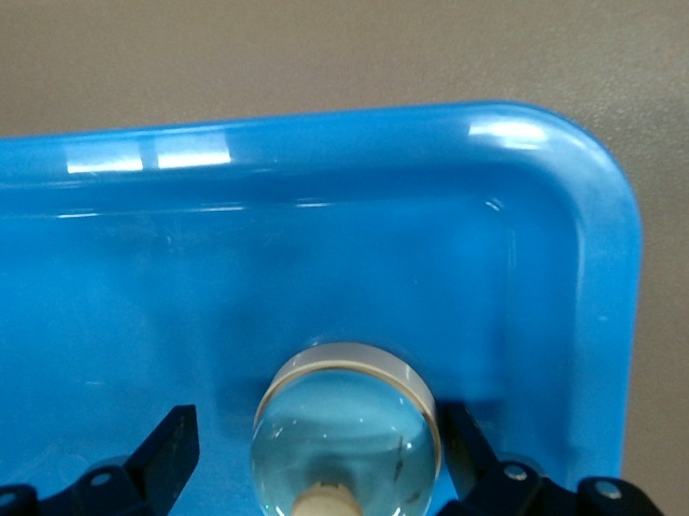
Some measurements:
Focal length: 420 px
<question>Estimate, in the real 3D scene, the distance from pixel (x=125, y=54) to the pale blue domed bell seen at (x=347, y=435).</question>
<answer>around 5.5 in</answer>
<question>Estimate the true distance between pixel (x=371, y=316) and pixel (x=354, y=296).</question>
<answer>around 0.4 in</answer>
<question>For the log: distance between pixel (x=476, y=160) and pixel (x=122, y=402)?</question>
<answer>around 6.2 in</answer>
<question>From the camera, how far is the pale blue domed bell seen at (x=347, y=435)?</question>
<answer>around 4.5 in</answer>
